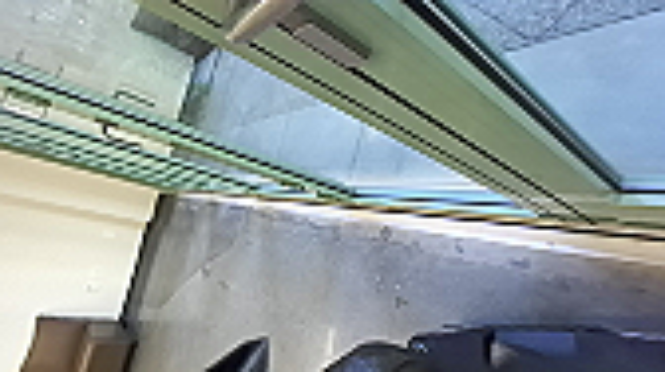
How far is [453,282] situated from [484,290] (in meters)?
0.114

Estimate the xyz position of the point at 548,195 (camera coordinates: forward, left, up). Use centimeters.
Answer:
(78.2, -47.3, -2.2)

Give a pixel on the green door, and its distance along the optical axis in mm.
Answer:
[465,128], 517 mm

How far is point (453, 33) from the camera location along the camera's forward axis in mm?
337

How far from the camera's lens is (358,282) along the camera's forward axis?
157.1cm

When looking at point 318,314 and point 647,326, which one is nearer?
point 647,326

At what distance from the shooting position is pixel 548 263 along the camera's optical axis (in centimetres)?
100.5

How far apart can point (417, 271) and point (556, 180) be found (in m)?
0.750

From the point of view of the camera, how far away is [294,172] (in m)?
1.445

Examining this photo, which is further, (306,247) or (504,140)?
(306,247)

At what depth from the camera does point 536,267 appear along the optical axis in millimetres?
1026

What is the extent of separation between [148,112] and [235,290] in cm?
166.6

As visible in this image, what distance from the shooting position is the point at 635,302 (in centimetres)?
84.0

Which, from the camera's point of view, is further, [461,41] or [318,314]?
[318,314]

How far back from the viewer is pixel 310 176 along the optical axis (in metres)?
1.475

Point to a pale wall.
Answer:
(65, 239)

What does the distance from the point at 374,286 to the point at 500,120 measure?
3.746ft

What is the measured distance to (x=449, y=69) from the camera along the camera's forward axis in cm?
37.5

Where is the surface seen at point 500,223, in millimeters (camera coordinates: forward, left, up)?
(1146, -540, -121)
